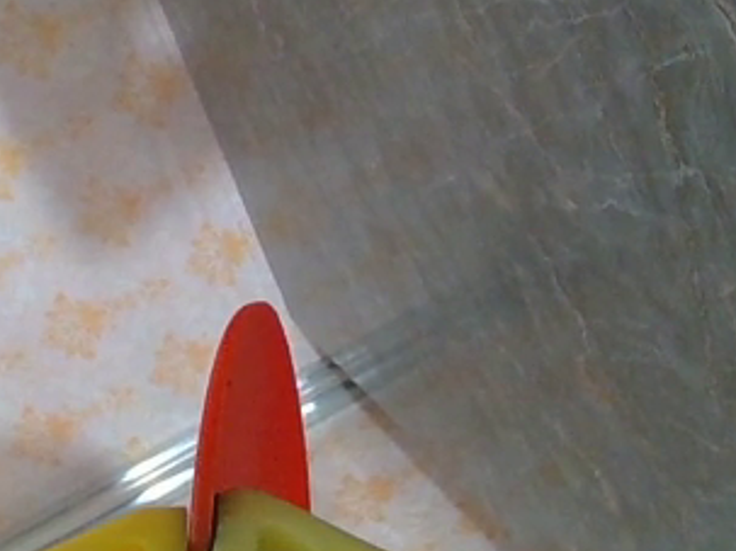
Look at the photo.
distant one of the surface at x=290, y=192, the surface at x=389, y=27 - the surface at x=290, y=192
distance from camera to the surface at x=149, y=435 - 77.7 centimeters
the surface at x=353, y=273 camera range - 55.4 centimeters
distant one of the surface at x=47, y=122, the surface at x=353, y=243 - the surface at x=47, y=122
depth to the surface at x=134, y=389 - 75.8 centimeters
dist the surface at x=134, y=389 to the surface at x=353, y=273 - 28.6 centimeters
